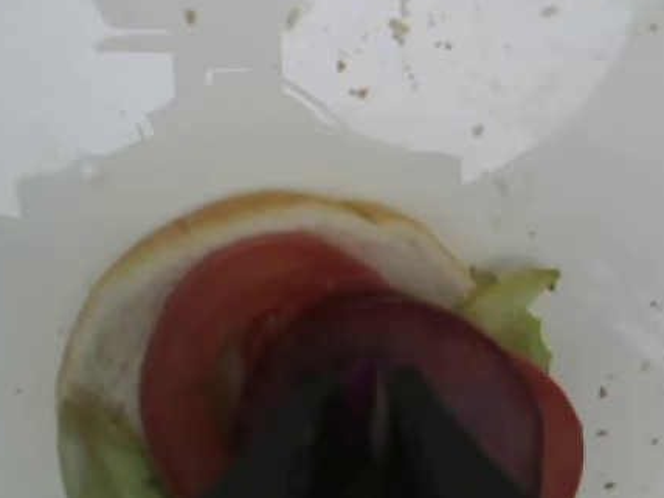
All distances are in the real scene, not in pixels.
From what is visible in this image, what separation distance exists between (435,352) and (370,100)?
0.05m

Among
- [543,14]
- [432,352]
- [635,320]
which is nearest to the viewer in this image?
[432,352]

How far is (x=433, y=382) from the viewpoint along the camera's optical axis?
132 millimetres

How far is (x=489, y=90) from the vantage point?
156 mm

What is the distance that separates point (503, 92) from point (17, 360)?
4.54 inches

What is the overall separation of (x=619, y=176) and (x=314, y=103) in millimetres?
69

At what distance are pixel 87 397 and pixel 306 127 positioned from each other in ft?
0.22

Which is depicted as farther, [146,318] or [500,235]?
[500,235]

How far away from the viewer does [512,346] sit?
0.15 metres

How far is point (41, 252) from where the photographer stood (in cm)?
15.5

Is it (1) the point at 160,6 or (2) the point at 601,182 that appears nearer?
(1) the point at 160,6

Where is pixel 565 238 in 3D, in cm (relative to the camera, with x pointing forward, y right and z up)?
(16.9, 5.2, 0.2)

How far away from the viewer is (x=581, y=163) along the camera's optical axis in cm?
16.4

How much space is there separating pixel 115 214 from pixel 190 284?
0.03 meters

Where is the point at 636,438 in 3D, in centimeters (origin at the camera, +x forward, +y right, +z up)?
(18.8, 7.6, -4.7)

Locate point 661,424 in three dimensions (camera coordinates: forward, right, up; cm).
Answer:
(18.8, 8.2, -4.3)

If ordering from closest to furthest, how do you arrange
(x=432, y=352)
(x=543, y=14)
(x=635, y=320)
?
(x=432, y=352) → (x=543, y=14) → (x=635, y=320)

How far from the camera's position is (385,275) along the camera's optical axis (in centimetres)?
14.2

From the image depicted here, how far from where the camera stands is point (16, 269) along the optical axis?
15.5 centimetres

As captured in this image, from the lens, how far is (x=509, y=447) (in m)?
0.14

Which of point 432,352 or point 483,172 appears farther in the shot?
point 483,172

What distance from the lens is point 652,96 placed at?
0.529 ft
